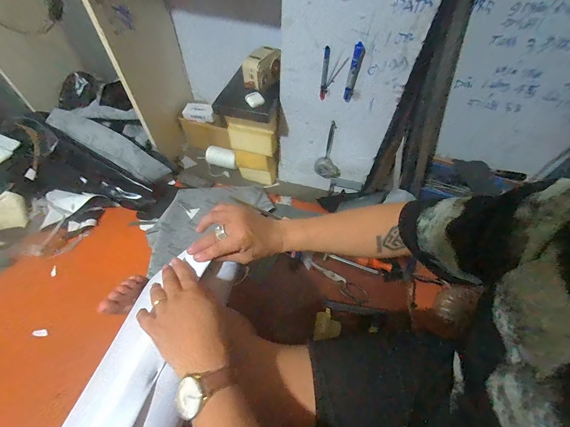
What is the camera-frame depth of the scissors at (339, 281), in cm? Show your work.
Opposite edges: (311, 262), (367, 302)
Real size across the view ≈ 20.5 cm
Apparent size = sqrt((367 - 311)^2 + (302 - 262)^2) = 69 px
Focal length ≈ 260 px
Depth = focal length * real size / apparent size = 260 * 20.5 / 69 = 77.2 cm
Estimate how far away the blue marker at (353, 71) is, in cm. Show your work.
Opposite edges: (361, 41), (347, 102)
Real size across the view ≈ 15.4 cm
Apparent size = sqrt((361 - 347)^2 + (102 - 41)^2) = 63 px
Depth = focal length * real size / apparent size = 260 * 15.4 / 63 = 63.6 cm
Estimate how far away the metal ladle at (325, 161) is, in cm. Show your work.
Opposite edges: (331, 121), (336, 178)
Real size across the view ≈ 18.7 cm
Apparent size = sqrt((336 - 331)^2 + (178 - 121)^2) = 57 px
Depth = focal length * real size / apparent size = 260 * 18.7 / 57 = 85.3 cm
